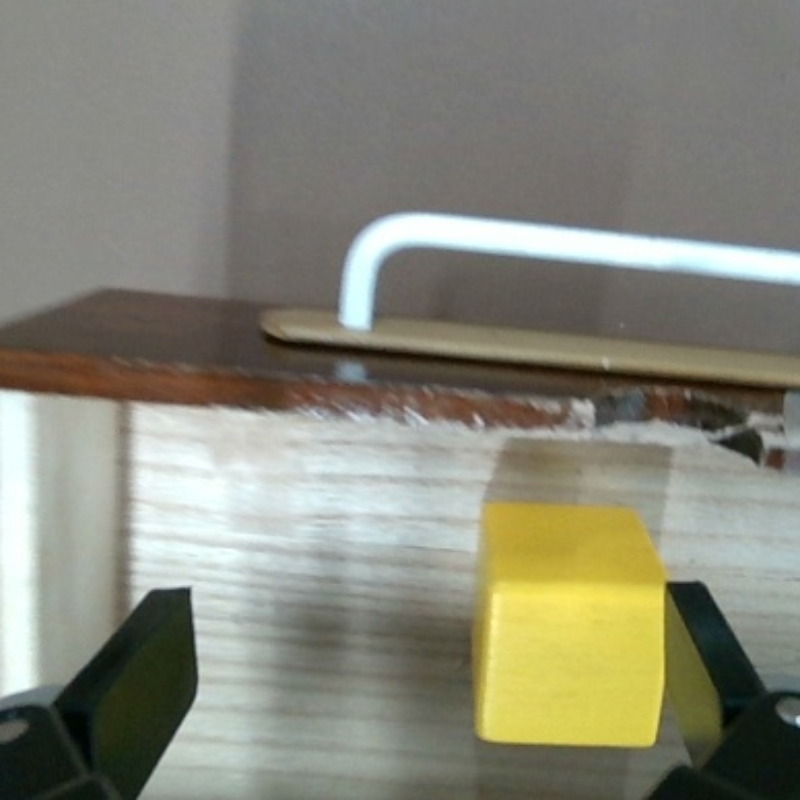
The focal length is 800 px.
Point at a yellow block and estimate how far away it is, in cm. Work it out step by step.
Position in the image: (572, 582)
Edge pixels: (566, 742), (572, 505)
Apparent size = √((572 − 566)² + (742 − 505)²) = 237 px
Actual size ≈ 6.5 cm
Distance from the camera = focal length × actual size ÷ apparent size = 800 × 6.5 ÷ 237 = 21.9 cm
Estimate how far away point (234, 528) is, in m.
0.251
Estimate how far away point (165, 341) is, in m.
0.191
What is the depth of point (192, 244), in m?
0.345
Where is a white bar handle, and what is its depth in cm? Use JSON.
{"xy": [407, 231], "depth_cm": 20.0}
